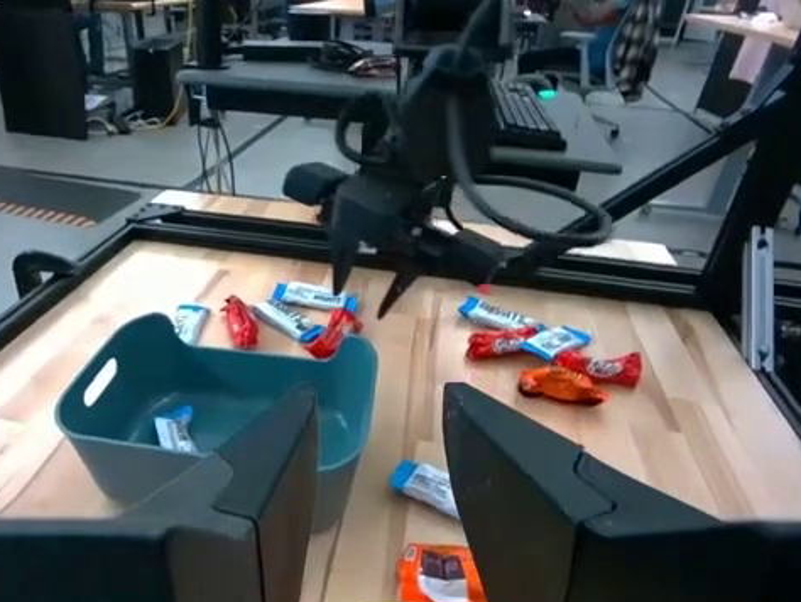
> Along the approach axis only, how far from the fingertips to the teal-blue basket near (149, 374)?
Roughly 30.6 centimeters
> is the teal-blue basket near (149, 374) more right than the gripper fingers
No
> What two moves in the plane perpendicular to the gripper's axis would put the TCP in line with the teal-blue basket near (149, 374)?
Left: 16.1 centimeters and down: 14.8 centimeters
